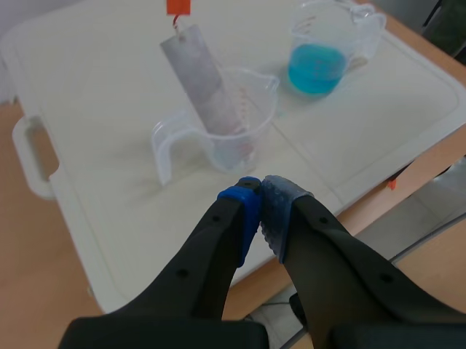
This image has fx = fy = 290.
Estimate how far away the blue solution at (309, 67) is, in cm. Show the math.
Physical span: about 7.3 cm
Opposite edges: (289, 64), (342, 74)
Apparent span = sqrt((342 - 289)^2 + (74 - 64)^2) = 54 px
Distance = focal length * physical span / apparent span = 290 * 7.3 / 54 = 39.2 cm
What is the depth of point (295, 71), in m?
0.384
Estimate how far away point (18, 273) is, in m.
0.518
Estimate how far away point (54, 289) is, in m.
0.503
